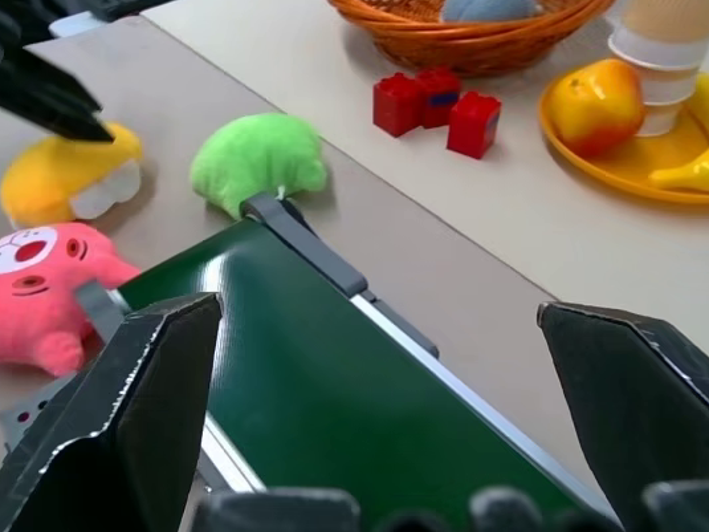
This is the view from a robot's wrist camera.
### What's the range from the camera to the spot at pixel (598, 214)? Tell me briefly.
It's roughly 14.8 inches from the lens.

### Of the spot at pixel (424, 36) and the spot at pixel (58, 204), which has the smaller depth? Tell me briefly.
the spot at pixel (58, 204)

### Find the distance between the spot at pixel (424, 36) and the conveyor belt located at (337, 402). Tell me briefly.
I'd say 13.1 inches.

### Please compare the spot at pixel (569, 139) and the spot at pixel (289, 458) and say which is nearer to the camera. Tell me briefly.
The spot at pixel (289, 458) is closer.

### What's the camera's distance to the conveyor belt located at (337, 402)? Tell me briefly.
Around 8.2 inches.

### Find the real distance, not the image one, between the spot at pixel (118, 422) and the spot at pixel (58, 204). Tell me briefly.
roughly 13.5 inches

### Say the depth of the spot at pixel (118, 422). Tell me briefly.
I'd say 2.3 inches.

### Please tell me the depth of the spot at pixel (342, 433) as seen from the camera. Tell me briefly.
Close to 7.8 inches.

